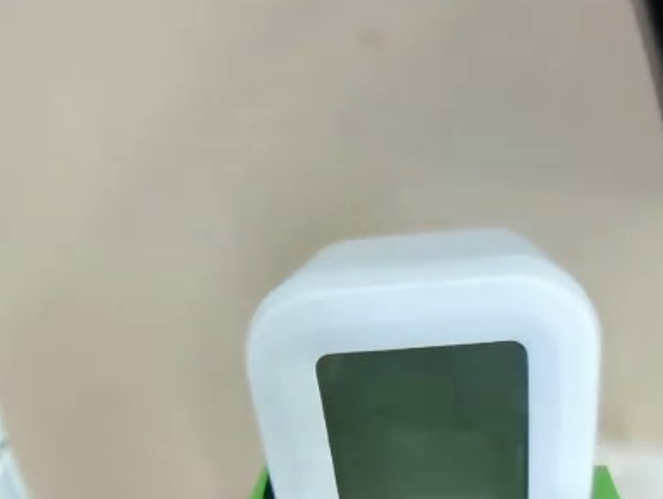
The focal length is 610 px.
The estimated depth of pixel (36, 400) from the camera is 38.8 cm.
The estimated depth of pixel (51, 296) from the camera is 38.7 cm.
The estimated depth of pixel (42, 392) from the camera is 38.8 cm.
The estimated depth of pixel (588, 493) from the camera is 10.2 cm.
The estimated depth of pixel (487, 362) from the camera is 10.0 cm.
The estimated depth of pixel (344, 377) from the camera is 10.5 cm.
